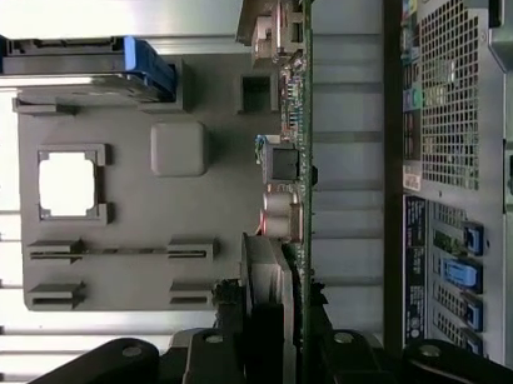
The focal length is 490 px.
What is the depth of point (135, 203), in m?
0.40
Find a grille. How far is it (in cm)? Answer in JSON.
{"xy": [449, 34], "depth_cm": 29.7}
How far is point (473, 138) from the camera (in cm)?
26.4
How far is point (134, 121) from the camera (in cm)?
39.8
